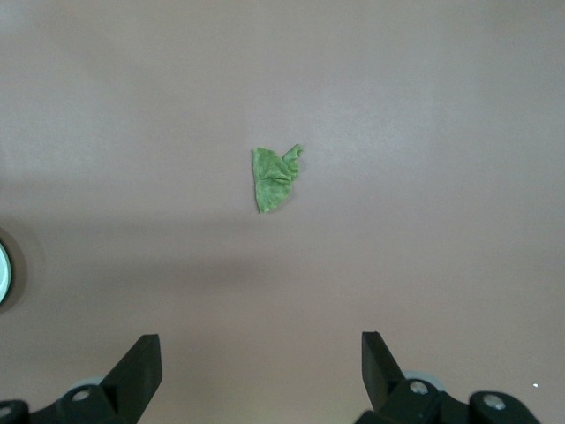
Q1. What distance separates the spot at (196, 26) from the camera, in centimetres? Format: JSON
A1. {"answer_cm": 59.2}

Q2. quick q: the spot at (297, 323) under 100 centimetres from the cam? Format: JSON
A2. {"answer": true}

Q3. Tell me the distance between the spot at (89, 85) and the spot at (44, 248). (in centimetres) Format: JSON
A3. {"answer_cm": 32.1}

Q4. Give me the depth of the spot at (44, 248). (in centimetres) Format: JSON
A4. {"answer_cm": 65.1}

